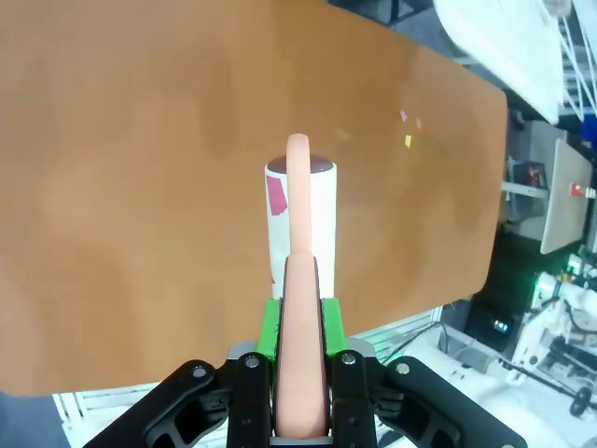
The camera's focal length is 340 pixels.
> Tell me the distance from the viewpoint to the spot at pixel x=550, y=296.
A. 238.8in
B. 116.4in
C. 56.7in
C. 56.7in
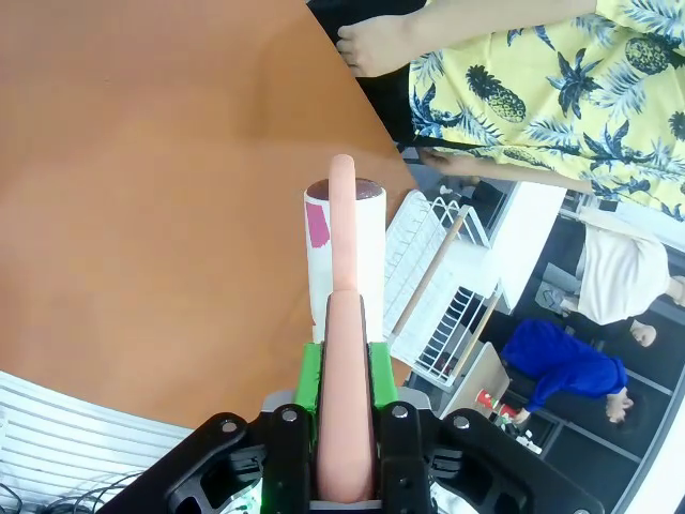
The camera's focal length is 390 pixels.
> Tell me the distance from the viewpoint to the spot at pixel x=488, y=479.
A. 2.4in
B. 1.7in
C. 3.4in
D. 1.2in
C. 3.4in
